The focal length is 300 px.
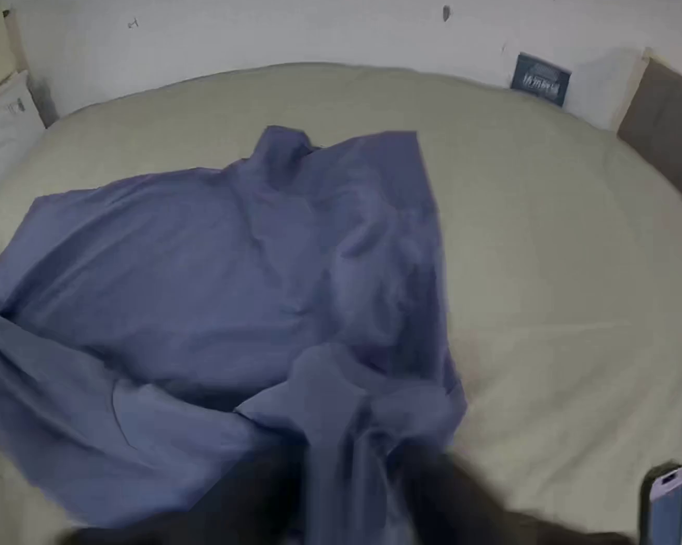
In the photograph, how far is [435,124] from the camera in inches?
15.79

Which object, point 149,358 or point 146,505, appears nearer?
point 146,505

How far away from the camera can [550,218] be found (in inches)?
10.53

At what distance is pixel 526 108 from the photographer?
54.3 centimetres

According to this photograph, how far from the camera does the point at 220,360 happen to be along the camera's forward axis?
0.694 ft

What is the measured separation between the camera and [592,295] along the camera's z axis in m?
0.205

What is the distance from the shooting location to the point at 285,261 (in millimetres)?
254

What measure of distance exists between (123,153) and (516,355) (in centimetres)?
59.5

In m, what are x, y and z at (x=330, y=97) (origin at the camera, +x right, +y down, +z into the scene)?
(-0.022, -0.314, 0.475)

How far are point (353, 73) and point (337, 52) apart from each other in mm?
190

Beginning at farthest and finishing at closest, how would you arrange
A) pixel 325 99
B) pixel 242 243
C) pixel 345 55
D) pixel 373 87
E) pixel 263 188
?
pixel 345 55
pixel 373 87
pixel 325 99
pixel 263 188
pixel 242 243

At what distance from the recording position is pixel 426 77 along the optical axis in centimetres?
63.0

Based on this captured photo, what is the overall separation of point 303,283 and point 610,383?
10.58 inches

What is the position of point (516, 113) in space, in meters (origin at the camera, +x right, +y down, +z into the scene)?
(0.358, -0.348, 0.497)

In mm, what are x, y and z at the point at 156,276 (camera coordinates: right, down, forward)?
(-184, -1, 260)

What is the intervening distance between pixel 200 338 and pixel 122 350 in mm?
85

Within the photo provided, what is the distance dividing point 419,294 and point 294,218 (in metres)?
0.138

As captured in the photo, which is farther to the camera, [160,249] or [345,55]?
[345,55]

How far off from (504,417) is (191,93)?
0.844 metres

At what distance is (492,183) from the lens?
0.986 ft

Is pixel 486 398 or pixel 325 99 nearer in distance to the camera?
pixel 486 398

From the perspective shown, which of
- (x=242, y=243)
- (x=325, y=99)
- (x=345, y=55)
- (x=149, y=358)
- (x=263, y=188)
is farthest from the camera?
(x=345, y=55)

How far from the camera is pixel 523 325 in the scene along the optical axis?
190 millimetres
